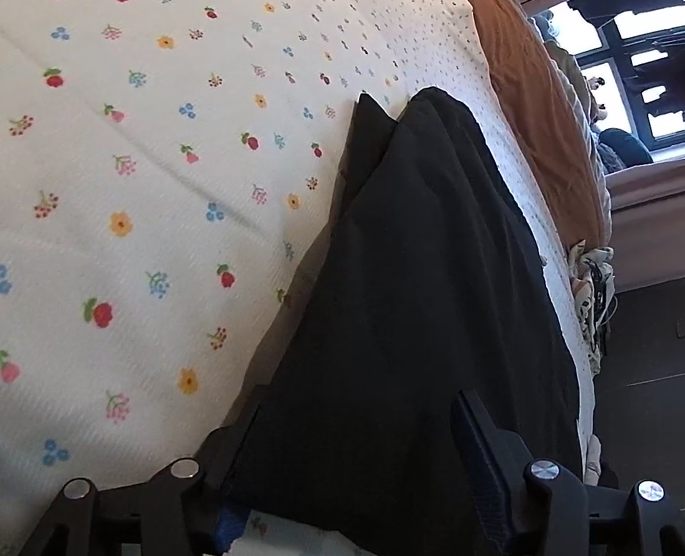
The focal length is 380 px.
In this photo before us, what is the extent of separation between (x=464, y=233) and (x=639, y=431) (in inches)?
74.63

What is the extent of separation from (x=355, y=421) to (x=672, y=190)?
1.945 m

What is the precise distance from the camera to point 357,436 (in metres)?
0.120

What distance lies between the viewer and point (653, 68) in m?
1.401

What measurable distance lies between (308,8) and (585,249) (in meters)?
1.083

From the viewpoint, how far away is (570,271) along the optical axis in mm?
888

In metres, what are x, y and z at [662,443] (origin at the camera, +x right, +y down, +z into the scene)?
(1.494, 0.759, 1.194)

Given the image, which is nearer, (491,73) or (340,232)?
(340,232)

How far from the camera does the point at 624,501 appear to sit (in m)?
0.059

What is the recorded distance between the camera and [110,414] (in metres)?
0.073

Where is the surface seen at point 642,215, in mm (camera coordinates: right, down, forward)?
(1449, -329, 1425)

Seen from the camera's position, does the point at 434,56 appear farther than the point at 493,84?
No

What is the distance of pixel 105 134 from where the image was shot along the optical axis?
0.286 feet

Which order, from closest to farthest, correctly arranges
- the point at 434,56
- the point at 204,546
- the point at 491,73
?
1. the point at 204,546
2. the point at 434,56
3. the point at 491,73

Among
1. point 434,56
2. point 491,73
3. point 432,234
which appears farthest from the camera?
point 491,73

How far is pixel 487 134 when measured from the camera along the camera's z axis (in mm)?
533

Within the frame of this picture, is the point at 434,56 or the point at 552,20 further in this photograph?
the point at 552,20

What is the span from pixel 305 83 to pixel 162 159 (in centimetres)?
10.0

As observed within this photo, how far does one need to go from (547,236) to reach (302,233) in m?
0.726

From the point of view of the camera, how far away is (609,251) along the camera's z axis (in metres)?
0.968

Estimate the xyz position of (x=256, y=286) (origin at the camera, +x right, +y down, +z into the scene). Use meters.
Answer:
(-0.028, 0.003, 0.121)

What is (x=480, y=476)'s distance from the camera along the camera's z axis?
82 millimetres
